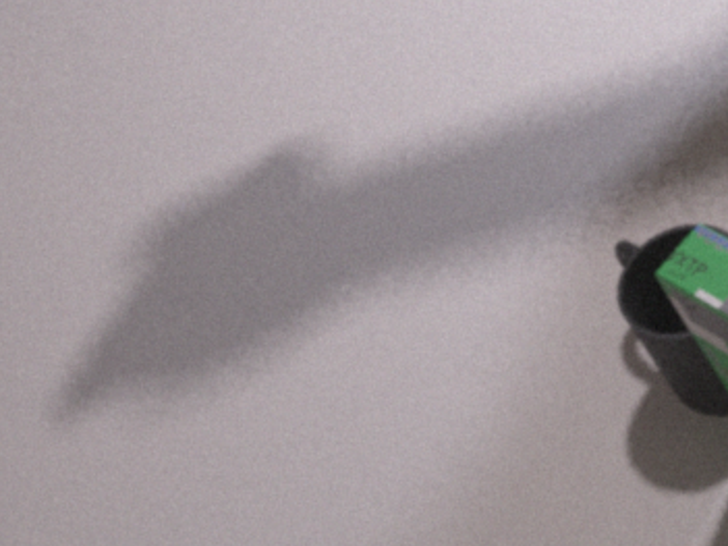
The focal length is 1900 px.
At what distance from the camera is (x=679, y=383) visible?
1.105m

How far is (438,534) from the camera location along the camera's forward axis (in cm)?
116.8

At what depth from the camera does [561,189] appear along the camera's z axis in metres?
1.278

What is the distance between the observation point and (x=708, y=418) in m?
1.126

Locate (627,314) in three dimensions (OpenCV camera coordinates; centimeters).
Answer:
(15.0, 2.4, 108.3)

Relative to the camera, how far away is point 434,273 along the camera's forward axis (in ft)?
4.228

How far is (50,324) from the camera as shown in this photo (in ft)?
4.718

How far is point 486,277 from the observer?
1.266m

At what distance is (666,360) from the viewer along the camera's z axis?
3.558ft

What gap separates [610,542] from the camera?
3.640 ft
